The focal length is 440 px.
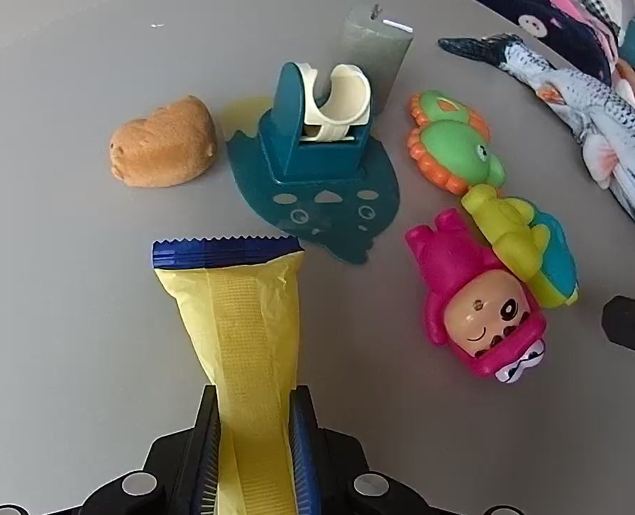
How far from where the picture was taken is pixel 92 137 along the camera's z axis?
0.611 feet

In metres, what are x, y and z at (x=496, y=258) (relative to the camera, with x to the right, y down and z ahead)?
(0.065, -0.001, 0.149)

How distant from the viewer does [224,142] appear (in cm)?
19.7

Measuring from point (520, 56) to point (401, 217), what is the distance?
0.699ft

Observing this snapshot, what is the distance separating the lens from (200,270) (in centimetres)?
12.2

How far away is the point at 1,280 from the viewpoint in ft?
0.453

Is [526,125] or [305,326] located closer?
[305,326]

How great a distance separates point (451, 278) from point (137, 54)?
217 mm

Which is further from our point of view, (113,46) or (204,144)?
(113,46)

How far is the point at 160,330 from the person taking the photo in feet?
0.470

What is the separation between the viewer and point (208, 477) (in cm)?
7.8

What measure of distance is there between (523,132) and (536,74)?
0.063 m

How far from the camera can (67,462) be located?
0.111 m

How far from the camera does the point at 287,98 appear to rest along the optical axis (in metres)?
0.174

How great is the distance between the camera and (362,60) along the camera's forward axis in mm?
189

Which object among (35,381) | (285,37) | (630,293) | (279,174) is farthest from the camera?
(285,37)

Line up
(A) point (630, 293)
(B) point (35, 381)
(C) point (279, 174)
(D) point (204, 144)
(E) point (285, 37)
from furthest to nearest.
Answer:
(E) point (285, 37) → (A) point (630, 293) → (C) point (279, 174) → (D) point (204, 144) → (B) point (35, 381)

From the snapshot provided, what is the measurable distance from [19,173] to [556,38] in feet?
2.135

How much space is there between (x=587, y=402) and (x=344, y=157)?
0.158 meters

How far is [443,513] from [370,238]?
125mm

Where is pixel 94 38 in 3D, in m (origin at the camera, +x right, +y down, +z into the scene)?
(-0.140, -0.150, 0.236)

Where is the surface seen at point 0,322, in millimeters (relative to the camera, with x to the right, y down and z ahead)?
(-117, 22, 130)

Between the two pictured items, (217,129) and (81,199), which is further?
(217,129)
